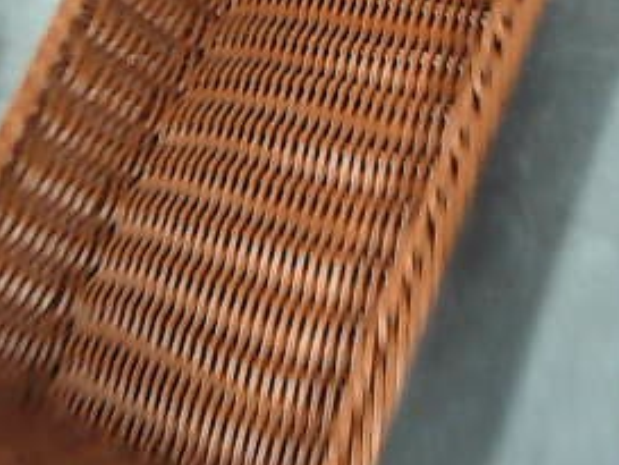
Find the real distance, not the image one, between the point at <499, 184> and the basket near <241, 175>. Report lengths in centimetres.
The distance is about 10.2 centimetres.
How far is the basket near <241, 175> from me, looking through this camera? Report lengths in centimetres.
Approximately 40.4 centimetres.
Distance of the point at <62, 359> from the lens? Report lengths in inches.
Roughly 16.0 inches from the viewpoint.
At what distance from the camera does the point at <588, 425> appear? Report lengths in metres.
Approximately 0.333 metres.
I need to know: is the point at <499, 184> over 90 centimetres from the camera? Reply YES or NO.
NO
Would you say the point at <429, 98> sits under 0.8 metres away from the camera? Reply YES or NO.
YES
